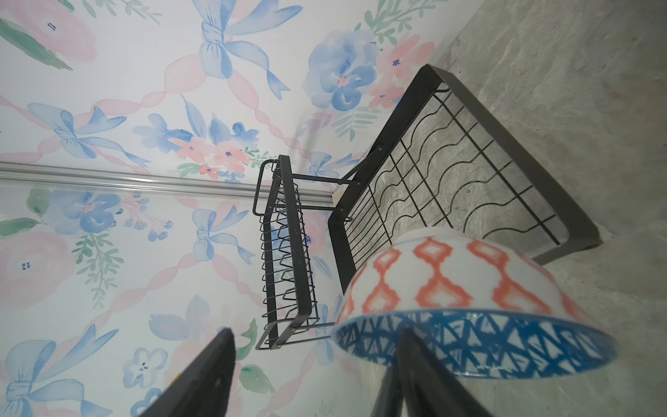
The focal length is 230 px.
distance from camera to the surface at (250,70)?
Maybe 41.7 cm.
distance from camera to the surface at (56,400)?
Maybe 41.3 cm.
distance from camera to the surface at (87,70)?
Maybe 38.6 cm.
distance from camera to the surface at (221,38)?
Maybe 36.8 cm.
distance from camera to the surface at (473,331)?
Maybe 14.8 cm.
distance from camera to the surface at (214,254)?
Maybe 62.7 cm.
